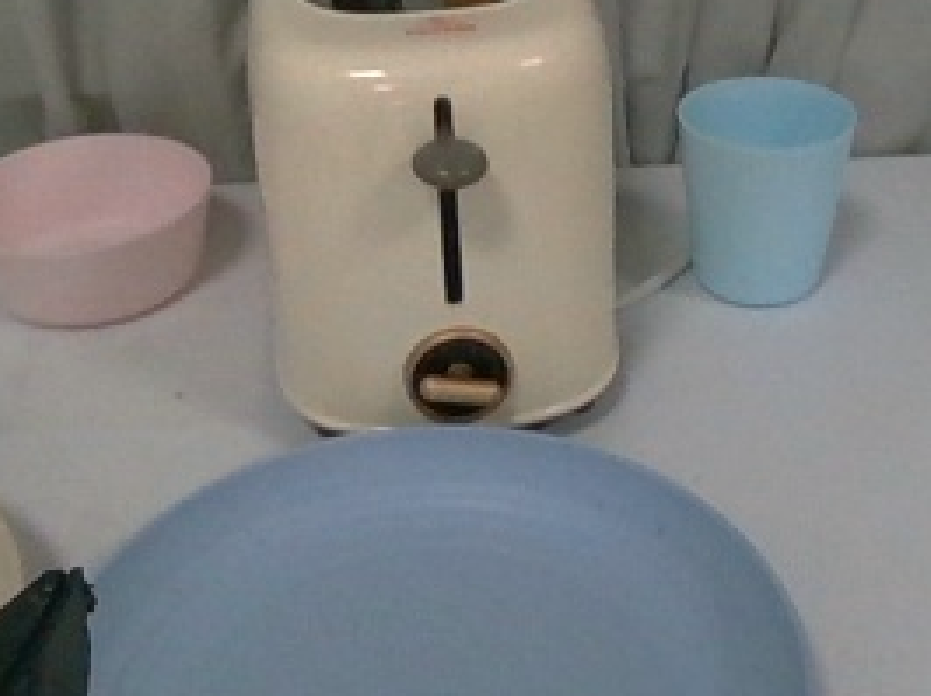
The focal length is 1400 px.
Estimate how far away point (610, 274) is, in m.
0.523
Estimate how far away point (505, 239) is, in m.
0.480
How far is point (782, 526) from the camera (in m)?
0.493
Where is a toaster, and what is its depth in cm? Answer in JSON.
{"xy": [432, 134], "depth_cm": 45.6}
